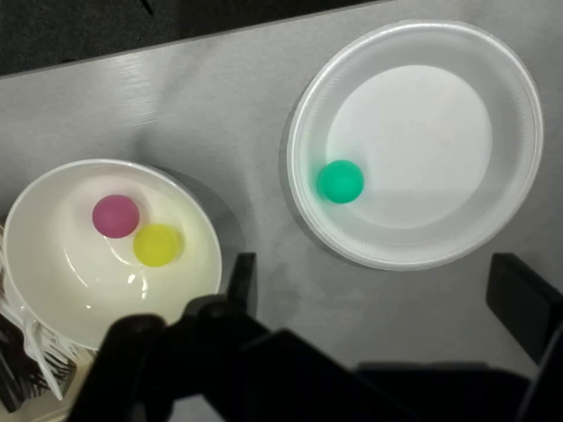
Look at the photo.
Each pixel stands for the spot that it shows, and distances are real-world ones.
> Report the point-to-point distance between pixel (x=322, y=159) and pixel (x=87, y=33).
My estimate is 96.5cm.
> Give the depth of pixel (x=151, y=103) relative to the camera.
The camera is 39.0cm from pixel (x=151, y=103).
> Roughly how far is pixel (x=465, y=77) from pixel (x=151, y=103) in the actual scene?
Straight line: 27.9cm.
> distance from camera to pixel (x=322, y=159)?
That's 40.3cm.
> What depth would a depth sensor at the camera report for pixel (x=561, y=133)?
I'd say 39.6cm.
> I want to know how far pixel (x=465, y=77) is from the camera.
Depth: 37.6cm.
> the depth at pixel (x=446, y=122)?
That's 39.2cm.
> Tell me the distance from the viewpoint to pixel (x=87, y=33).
I'd say 110.1cm.
